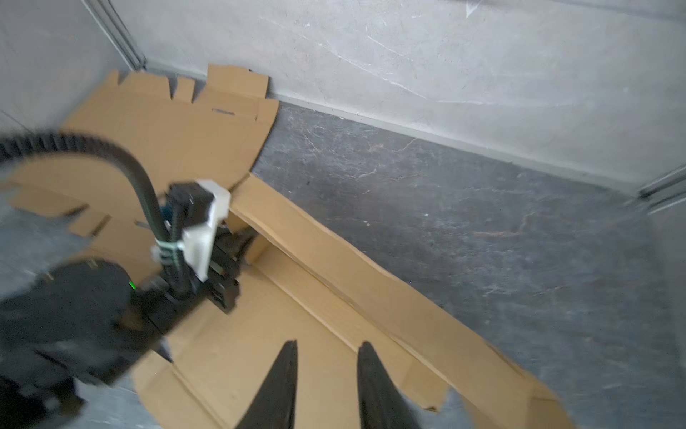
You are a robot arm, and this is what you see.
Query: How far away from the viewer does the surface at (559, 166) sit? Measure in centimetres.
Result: about 47.7 cm
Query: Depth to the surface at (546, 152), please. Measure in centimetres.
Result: about 47.0 cm
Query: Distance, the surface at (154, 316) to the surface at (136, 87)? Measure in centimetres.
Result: about 58.2 cm
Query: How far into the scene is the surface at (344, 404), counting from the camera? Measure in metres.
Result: about 0.314 m
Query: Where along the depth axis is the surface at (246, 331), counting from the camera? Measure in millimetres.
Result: about 351 mm
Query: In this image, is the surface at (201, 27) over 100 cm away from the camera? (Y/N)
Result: N
